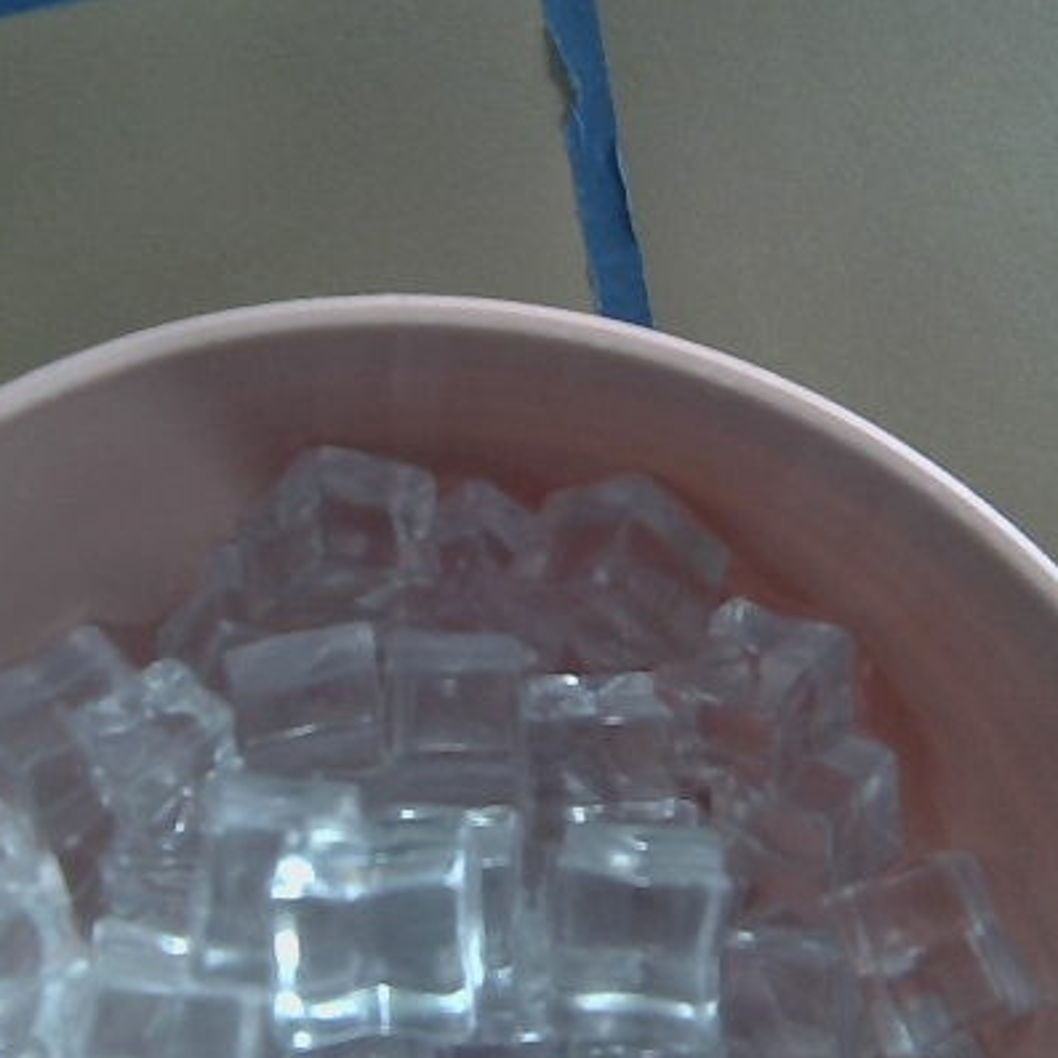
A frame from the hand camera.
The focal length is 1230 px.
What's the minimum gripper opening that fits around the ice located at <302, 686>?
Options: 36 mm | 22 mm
22 mm
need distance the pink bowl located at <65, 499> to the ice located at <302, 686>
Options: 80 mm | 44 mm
44 mm
